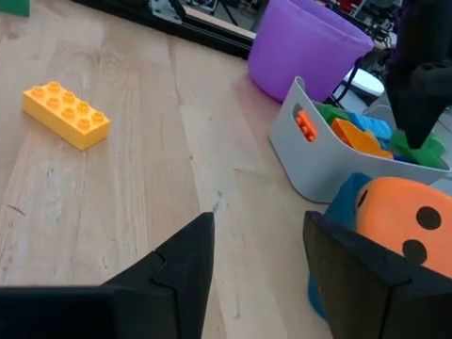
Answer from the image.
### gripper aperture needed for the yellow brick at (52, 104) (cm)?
Edge to edge, the yellow brick at (52, 104) spans 3.5cm.

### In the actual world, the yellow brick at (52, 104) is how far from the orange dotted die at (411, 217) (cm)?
The yellow brick at (52, 104) and the orange dotted die at (411, 217) sit about 28.9cm from each other.

